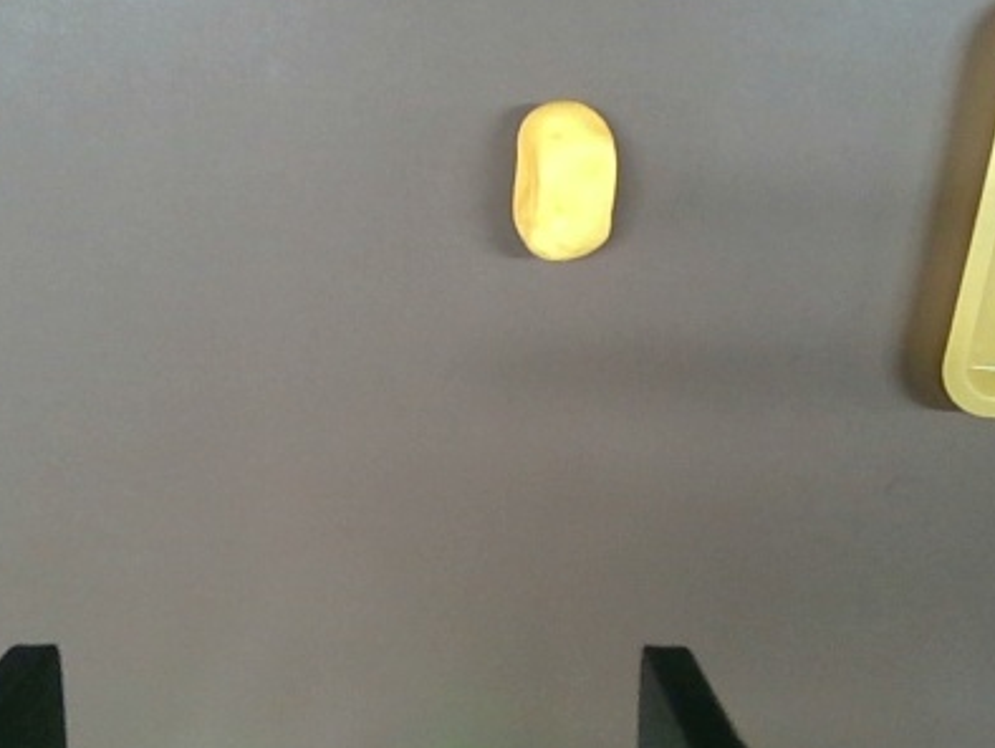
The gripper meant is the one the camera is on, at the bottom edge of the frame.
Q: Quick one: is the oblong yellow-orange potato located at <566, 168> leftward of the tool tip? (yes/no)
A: no
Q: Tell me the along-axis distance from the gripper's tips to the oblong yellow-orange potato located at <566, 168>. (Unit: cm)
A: Around 40.3 cm forward.
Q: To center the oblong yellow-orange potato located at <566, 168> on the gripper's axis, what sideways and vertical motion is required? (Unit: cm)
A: Go 9.6 cm right and 12.6 cm up.
